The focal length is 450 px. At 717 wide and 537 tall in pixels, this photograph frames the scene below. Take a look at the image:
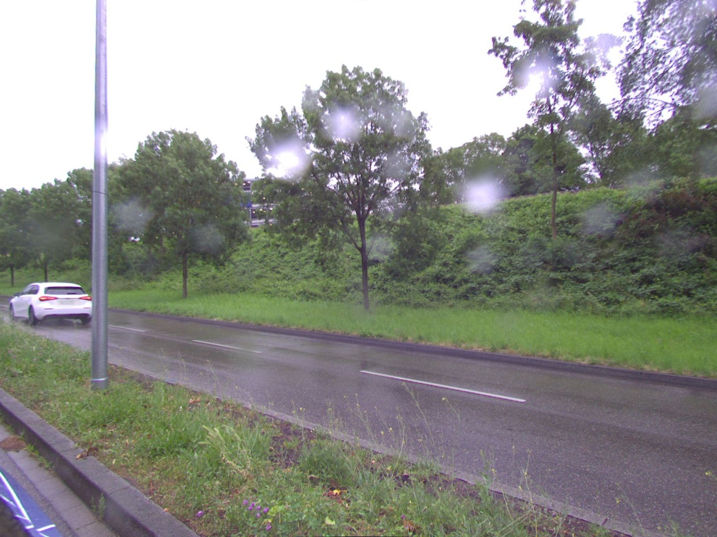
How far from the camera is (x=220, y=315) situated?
58.7 feet

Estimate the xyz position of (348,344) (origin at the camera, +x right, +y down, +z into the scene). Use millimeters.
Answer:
(-272, 2012, 12173)

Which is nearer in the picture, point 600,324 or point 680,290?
point 600,324

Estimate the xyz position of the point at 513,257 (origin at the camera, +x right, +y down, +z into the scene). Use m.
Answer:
(7.22, -0.52, 20.76)

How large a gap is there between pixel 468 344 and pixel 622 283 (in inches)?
318

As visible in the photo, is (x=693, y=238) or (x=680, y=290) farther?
(x=693, y=238)

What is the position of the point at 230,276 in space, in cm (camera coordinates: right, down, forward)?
(-970, 57, 3402)

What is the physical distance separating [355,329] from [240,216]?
18407mm

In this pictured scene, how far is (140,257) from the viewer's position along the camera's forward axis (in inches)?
1965

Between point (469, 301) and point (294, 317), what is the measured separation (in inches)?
282

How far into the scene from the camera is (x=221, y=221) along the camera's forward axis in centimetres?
2533

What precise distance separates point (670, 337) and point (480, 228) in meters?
14.3

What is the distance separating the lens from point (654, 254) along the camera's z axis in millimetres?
16477

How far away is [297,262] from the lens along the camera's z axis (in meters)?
31.1

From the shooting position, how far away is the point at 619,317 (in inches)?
533

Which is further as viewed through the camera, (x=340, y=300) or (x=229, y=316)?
(x=340, y=300)

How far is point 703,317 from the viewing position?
1254 centimetres

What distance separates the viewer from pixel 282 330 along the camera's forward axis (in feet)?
47.0

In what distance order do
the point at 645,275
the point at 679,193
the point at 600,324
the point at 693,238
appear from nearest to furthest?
the point at 600,324
the point at 645,275
the point at 693,238
the point at 679,193

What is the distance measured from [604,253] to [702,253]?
3578 millimetres

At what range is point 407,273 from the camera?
1579cm

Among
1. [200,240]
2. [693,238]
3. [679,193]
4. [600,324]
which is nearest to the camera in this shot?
[600,324]

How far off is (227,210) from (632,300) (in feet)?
67.2
